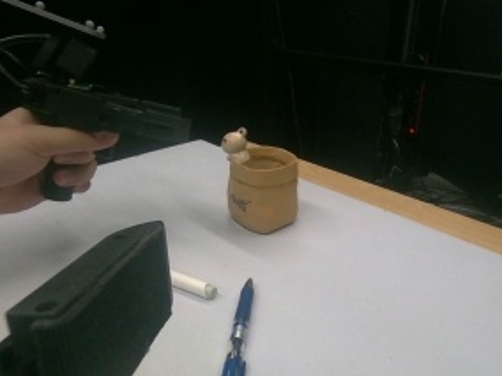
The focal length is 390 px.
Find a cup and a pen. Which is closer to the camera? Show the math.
Cup: at (260, 189), depth ≈ 40.3 cm
Pen: at (232, 352), depth ≈ 27.0 cm
Compare the depths: 27.0 < 40.3
Answer: pen
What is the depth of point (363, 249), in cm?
40.7
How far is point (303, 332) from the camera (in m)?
0.300
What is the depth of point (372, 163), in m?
1.680
